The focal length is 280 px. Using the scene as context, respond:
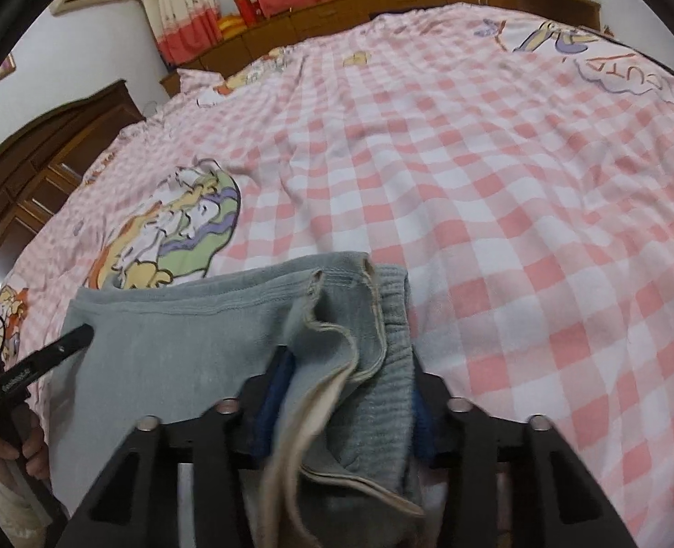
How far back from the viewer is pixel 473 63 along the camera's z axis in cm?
25.7

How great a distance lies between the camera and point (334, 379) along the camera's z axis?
10.1 centimetres

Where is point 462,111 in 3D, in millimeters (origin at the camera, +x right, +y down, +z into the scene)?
(109, -145, 201)

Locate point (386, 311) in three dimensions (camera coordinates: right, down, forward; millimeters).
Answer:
(21, 16, 117)

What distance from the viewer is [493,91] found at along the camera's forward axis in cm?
20.7

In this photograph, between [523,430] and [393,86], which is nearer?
[523,430]

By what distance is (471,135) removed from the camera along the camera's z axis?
0.180 meters

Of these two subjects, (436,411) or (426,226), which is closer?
(436,411)

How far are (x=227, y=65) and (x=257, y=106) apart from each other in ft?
6.377

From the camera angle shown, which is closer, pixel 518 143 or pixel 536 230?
pixel 536 230

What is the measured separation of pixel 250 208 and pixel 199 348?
12.6 cm

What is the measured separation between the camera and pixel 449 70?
263 millimetres

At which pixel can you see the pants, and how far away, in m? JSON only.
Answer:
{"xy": [172, 338], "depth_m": 0.153}

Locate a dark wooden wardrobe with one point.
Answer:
(40, 156)

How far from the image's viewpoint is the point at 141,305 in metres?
0.175

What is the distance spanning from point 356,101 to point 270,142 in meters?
0.099

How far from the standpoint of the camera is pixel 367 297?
118mm

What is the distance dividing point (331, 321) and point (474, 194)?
10.7 centimetres

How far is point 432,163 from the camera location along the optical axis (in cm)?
17.3

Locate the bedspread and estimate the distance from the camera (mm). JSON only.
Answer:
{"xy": [505, 179], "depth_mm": 142}
